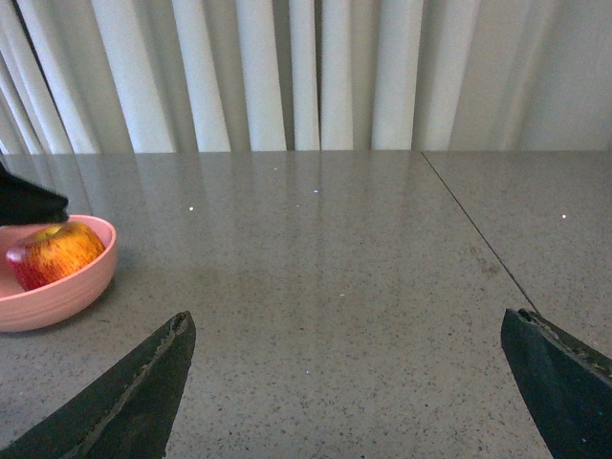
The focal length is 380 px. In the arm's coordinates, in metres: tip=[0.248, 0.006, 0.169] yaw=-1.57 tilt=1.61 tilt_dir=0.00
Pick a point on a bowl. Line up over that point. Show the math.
Bowl: pixel (57, 297)
Going straight down, the gripper lands: below the image
Offset right in the image ≈ -0.202 m
Offset up in the image ≈ 0.155 m
Image right, in the arm's axes = (cos(yaw), sin(yaw)) = (cos(-1.57), sin(-1.57)) = (0.001, -1.000)
Image up, in the arm's axes = (-sin(yaw), cos(yaw)) = (1.000, 0.001)
Move = offset right · image right + offset up · image up = -0.202 · (0.001, -1.000) + 0.155 · (1.000, 0.001) = (0.155, 0.202) m
Target = tip + move = (0.248, 0.006) + (0.155, 0.202) = (0.403, 0.208) m
Distance to move = √(0.155² + 0.202²) = 0.255 m
Lined up before the move (within 0.02 m)? 0.255 ≥ 0.02, so no
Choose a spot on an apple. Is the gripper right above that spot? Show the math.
Apple: pixel (55, 254)
Going straight down, the gripper lands: below the image
Offset right in the image ≈ -0.214 m
Offset up in the image ≈ 0.184 m
Image right, in the arm's axes = (cos(yaw), sin(yaw)) = (cos(-1.57), sin(-1.57)) = (0.001, -1.000)
Image up, in the arm's axes = (-sin(yaw), cos(yaw)) = (1.000, 0.001)
Move = offset right · image right + offset up · image up = -0.214 · (0.001, -1.000) + 0.184 · (1.000, 0.001) = (0.184, 0.214) m
Target = tip + move = (0.248, 0.006) + (0.184, 0.214) = (0.432, 0.220) m
Distance to move = √(0.184² + 0.214²) = 0.282 m
Lined up (within 0.02 m)? 0.282 ≥ 0.02, so no
